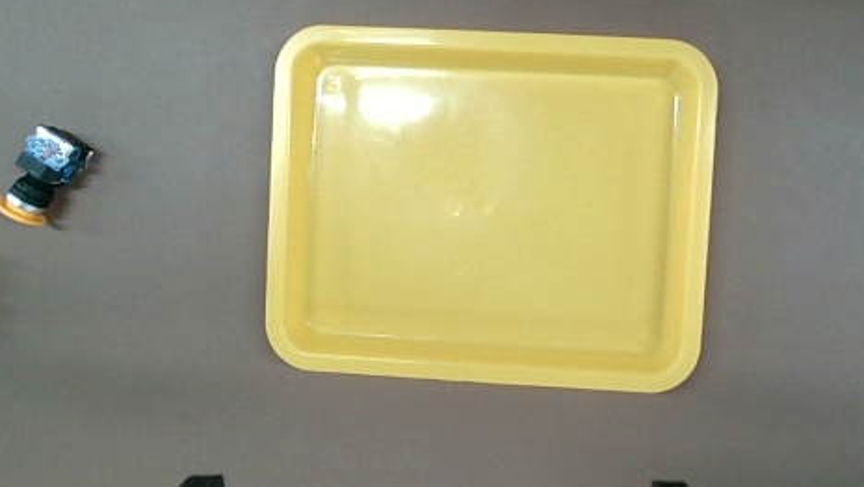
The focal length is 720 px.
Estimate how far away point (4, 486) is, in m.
0.601
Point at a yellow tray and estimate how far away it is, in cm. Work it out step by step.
Pixel: (491, 197)
Opposite edges: (271, 197), (707, 218)
Span in the image = sqrt((707 - 271)**2 + (218 - 197)**2) = 437 px
True span ~ 33.4 cm
Distance = focal length * true span / span in the image = 720 * 33.4 / 437 = 55.0 cm
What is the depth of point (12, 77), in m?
0.588
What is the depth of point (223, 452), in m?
0.589
